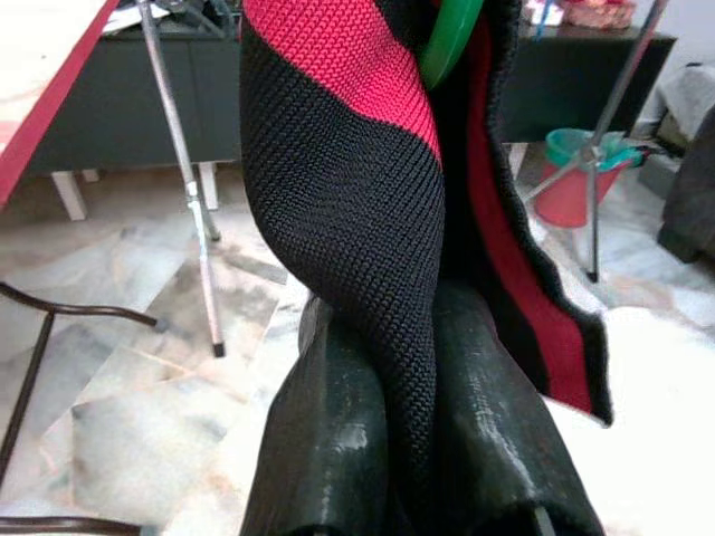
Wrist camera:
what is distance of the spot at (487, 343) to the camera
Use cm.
Roughly 6.5 cm from the viewpoint.
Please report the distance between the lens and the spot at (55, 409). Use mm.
It's roughly 850 mm from the lens.
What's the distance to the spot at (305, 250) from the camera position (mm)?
About 65 mm.
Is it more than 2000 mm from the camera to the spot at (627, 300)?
No.
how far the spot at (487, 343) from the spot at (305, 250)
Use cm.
About 2.9 cm, straight-line.
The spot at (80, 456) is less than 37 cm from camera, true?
No.
